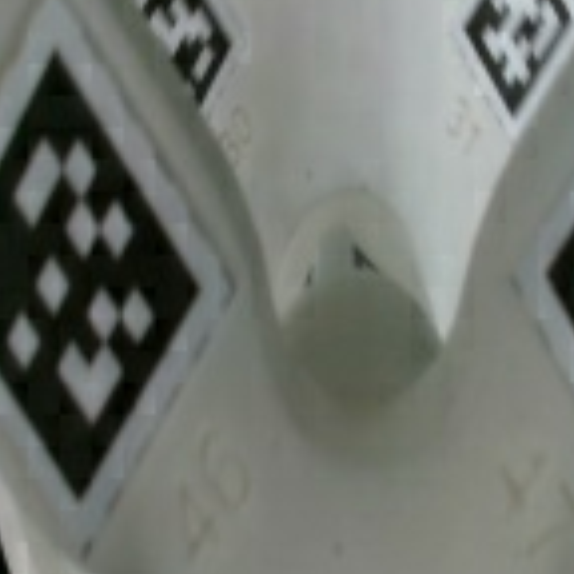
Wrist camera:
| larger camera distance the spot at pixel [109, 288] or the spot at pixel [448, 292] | the spot at pixel [448, 292] |
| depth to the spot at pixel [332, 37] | 13.9 centimeters |
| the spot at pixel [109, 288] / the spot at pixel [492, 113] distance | 10.4 centimeters |
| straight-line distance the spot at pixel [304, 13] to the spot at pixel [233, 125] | 2.1 centimeters |
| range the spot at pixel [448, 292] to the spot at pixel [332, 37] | 4.2 centimeters |
